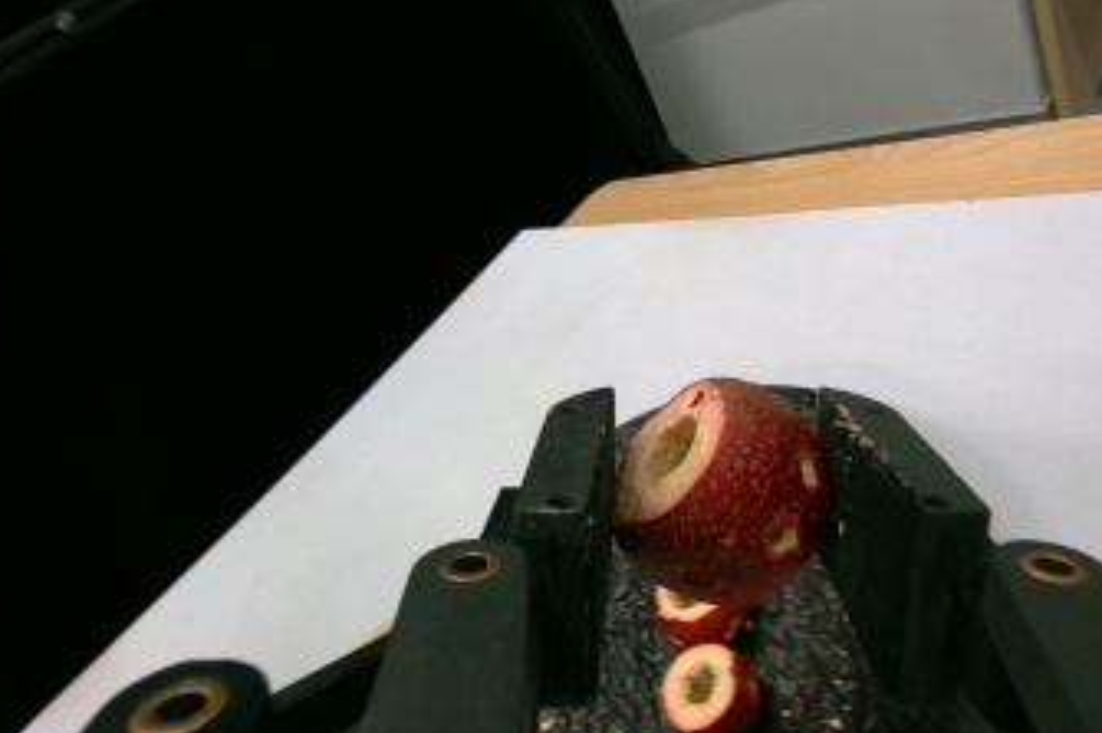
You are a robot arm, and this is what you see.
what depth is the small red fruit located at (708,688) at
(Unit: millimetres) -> 210mm
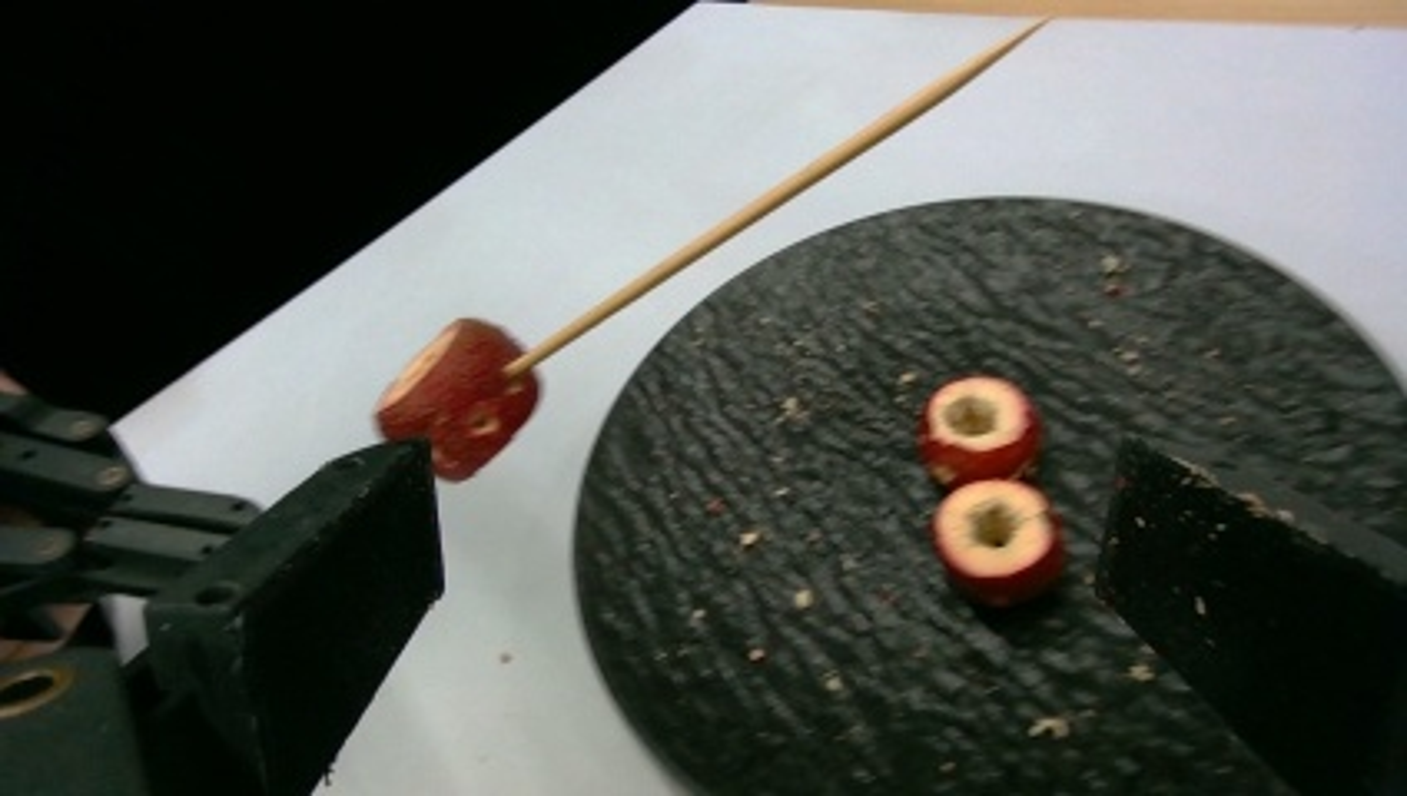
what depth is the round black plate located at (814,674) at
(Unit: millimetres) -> 175mm
